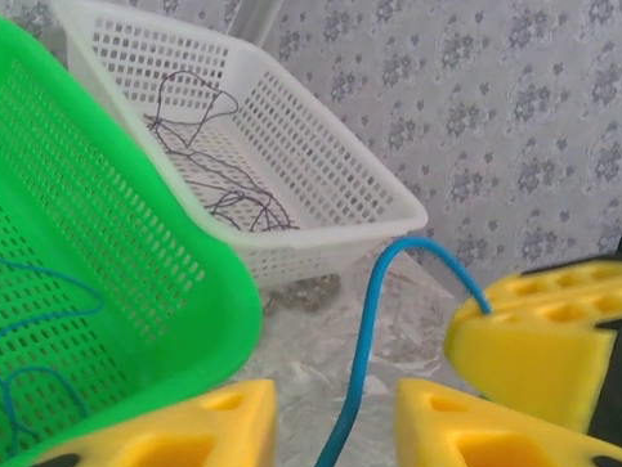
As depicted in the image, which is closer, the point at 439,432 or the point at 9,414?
the point at 439,432

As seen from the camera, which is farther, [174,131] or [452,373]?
[174,131]

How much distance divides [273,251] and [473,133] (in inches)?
14.85

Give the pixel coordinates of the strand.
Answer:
(362,377)

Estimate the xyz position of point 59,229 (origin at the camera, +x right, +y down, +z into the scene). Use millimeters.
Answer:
(-182, -3, 371)

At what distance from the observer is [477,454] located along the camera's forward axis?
71 millimetres

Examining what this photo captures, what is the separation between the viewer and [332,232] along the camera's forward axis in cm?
37.8

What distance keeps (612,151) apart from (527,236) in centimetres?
13.7

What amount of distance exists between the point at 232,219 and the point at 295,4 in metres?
0.412

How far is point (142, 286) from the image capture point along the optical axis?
33.6cm

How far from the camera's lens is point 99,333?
338 mm

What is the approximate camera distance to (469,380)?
0.138 m

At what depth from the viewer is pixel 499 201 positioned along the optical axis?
633 mm

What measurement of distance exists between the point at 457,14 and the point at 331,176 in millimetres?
273

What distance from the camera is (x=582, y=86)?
1.821ft

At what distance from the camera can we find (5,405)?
0.902 ft

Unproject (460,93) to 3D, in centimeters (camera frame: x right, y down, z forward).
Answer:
(19.1, -18.0, 63.4)

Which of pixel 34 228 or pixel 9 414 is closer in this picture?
pixel 9 414
